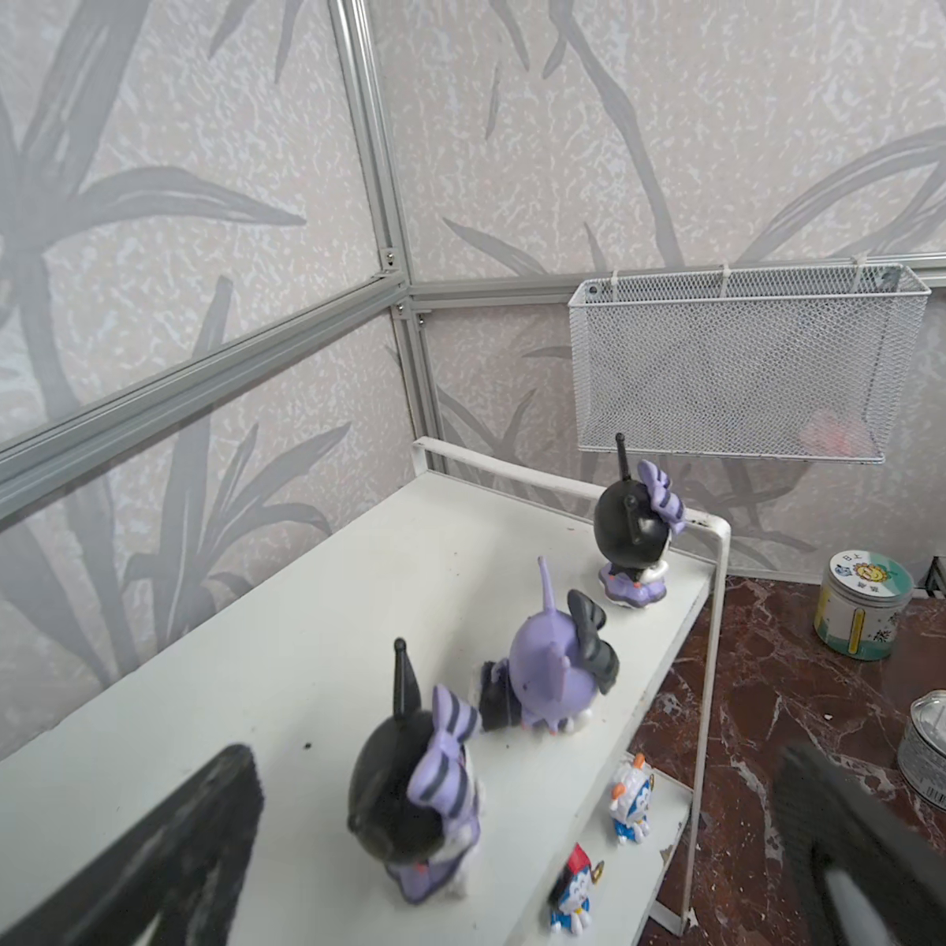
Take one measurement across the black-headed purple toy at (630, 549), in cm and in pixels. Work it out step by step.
Real size: about 6.0 cm
Edges: (615, 602), (655, 465)
Size in the image = sqrt((655 - 615)^2 + (602 - 465)^2) = 143 px
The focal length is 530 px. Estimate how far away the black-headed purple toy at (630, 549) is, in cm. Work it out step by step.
Distance from the camera = focal length * real size / size in the image = 530 * 6.0 / 143 = 22.2 cm
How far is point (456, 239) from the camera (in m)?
0.71
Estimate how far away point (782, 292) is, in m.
0.60
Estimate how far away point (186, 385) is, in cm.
42.1
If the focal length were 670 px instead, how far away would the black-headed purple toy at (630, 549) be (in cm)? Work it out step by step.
Distance from the camera = focal length * real size / size in the image = 670 * 6.0 / 143 = 28.1 cm
